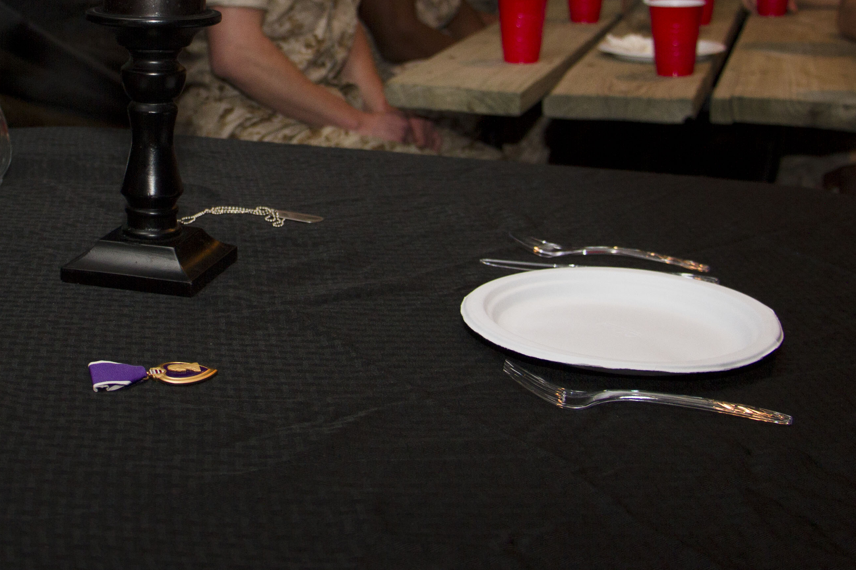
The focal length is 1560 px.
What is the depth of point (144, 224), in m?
1.212
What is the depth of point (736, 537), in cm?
85.7
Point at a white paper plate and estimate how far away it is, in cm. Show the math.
Pixel: (623, 321)
Endpoints: (462, 307), (780, 331)
Apparent size = sqrt((780 - 462)^2 + (331 - 307)^2) = 319 px
Actual size: about 23.1 cm
Depth = focal length * actual size / apparent size = 1560 * 23.1 / 319 = 113.0 cm
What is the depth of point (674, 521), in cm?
87.2
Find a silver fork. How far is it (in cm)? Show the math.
Pixel: (637, 394)
Endpoints: (503, 370), (790, 418)
Apparent size = sqrt((790 - 503)^2 + (418 - 370)^2) = 291 px
Actual size: about 18.8 cm
Depth = focal length * actual size / apparent size = 1560 * 18.8 / 291 = 100.8 cm
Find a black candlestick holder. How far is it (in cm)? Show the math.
Pixel: (151, 172)
Endpoints: (151, 292), (155, 19)
Apparent size = sqrt((155 - 151)^2 + (292 - 19)^2) = 273 px
Actual size: about 21.1 cm
Depth = focal length * actual size / apparent size = 1560 * 21.1 / 273 = 120.6 cm
